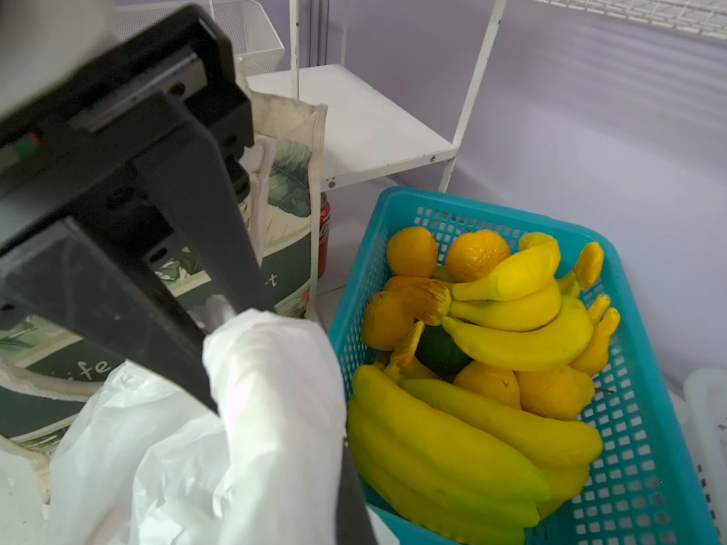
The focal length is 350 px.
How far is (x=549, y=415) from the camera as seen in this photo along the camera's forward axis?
312mm

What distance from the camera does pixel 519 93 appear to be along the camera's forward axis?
473 mm

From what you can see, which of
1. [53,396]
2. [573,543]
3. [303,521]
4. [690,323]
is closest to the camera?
[303,521]

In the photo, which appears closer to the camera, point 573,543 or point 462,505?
point 462,505

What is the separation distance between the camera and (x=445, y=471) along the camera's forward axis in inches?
10.07

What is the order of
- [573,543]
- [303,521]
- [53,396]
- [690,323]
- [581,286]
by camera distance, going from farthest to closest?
[690,323], [581,286], [573,543], [53,396], [303,521]

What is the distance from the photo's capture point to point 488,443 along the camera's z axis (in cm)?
25.5

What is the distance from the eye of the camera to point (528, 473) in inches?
9.88

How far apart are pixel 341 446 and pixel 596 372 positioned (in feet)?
1.13

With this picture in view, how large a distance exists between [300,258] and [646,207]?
0.38 metres

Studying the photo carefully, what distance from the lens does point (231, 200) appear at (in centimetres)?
8.9

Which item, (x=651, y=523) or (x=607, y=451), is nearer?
(x=651, y=523)

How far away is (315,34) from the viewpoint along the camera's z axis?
707 millimetres

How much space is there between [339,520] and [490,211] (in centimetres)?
41.8

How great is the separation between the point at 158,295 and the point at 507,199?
0.53m

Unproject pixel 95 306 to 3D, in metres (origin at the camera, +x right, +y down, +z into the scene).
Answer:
(-0.064, 0.008, 0.076)

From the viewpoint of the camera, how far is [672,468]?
269 mm

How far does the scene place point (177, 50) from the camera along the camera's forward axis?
0.09m

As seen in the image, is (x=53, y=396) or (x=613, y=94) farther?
(x=613, y=94)

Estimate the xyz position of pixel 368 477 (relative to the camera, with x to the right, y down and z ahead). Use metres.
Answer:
(0.002, 0.161, 0.298)

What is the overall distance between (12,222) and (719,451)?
40.3 centimetres

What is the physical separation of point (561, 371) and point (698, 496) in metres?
0.10

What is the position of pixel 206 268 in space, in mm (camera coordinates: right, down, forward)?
(-42, -1, 89)
